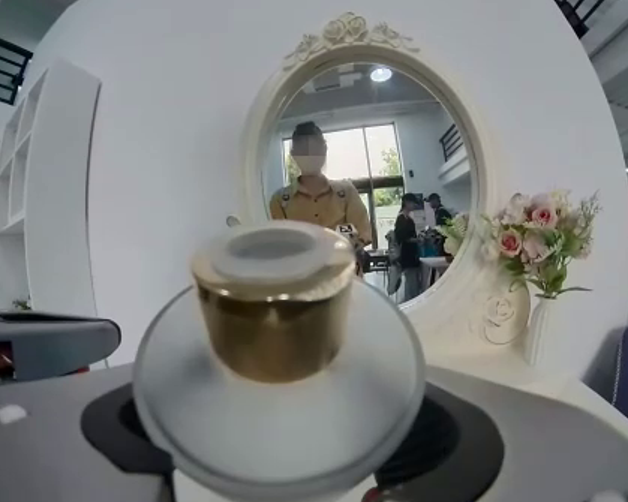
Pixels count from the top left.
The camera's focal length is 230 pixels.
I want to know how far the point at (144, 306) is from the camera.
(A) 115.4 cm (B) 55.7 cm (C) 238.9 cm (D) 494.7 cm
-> B
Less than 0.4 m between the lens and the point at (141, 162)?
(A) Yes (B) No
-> B
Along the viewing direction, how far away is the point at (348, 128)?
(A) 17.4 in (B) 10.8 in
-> A
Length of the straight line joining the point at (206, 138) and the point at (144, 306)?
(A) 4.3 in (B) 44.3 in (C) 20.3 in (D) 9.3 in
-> C
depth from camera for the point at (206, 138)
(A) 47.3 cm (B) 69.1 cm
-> A
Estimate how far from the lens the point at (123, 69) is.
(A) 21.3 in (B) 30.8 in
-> A
